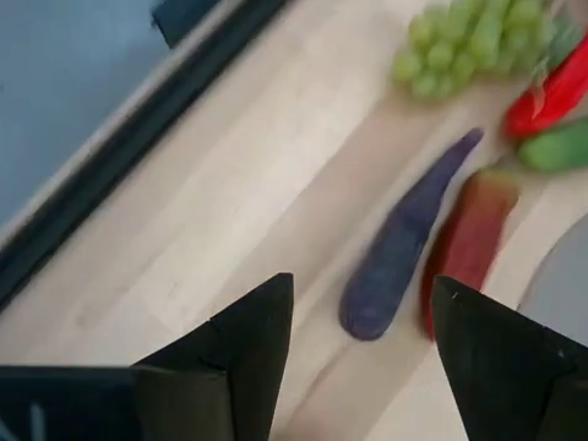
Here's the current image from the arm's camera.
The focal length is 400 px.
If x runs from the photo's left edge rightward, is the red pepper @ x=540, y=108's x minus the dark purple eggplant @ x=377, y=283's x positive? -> yes
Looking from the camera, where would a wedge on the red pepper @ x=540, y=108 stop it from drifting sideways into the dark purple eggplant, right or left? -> left
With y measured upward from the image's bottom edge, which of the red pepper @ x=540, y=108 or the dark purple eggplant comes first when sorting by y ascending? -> the dark purple eggplant
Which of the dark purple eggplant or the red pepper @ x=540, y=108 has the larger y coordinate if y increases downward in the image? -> the dark purple eggplant
